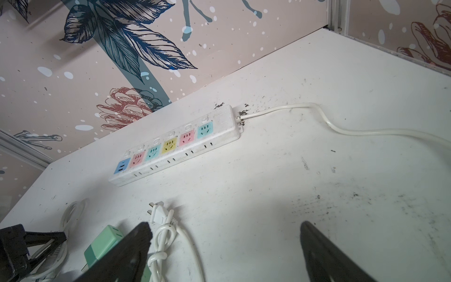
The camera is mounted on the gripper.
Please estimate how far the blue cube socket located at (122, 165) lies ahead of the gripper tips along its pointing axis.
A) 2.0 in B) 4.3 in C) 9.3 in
C
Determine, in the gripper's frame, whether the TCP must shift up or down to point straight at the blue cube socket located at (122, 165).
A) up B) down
B
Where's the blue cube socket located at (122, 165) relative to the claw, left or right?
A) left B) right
A
